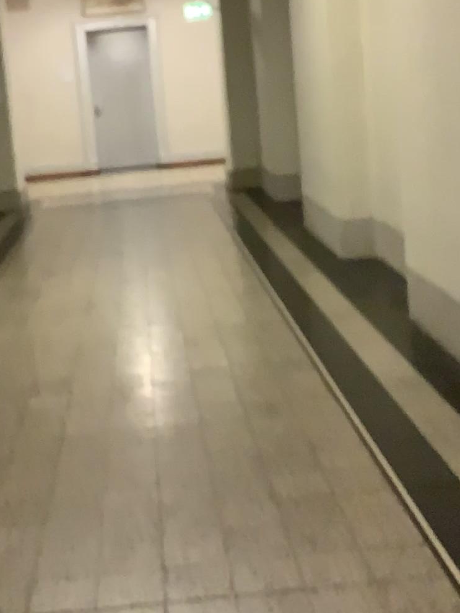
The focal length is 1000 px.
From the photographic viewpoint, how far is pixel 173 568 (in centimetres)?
314

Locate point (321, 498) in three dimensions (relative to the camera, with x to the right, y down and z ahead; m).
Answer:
(0.31, 0.65, 3.55)

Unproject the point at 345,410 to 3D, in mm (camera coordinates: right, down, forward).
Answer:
(484, 436, 4390)

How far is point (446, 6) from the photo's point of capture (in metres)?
4.43

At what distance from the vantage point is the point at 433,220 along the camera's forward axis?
5017mm

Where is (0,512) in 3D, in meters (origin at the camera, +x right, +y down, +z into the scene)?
(-0.81, 0.73, 3.60)

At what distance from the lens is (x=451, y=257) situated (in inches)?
190

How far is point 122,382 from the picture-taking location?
195 inches

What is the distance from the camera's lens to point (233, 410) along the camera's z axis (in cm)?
448

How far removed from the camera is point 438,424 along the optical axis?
415cm

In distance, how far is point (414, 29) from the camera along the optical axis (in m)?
4.94

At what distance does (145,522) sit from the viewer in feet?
11.3
